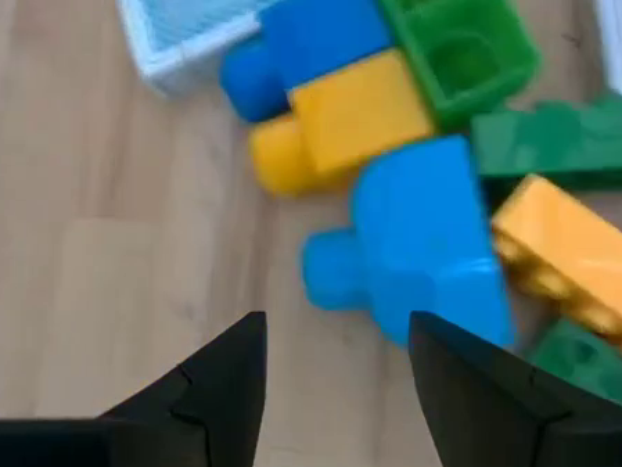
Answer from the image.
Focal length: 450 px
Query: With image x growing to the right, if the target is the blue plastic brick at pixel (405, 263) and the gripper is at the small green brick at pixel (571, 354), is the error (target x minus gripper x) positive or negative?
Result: negative
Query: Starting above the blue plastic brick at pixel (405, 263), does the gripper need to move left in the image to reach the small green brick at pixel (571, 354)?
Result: no
